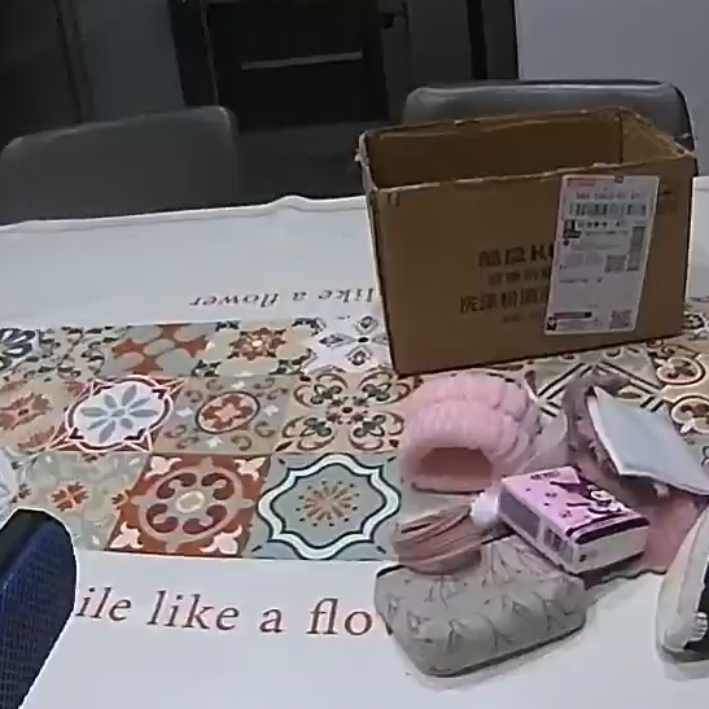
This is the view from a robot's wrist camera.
After turning this image a quarter turn clockwise, is the grey patterned pouch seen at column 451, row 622 below or above the pink tissue pack?
Answer:
above
Would the cardboard box seen at column 524, row 236 fit inside a box that only just holds the grey patterned pouch?
Answer:
no
After mirroring the image top-to-bottom, is the pink tissue pack on the right or left side?
Answer:
right
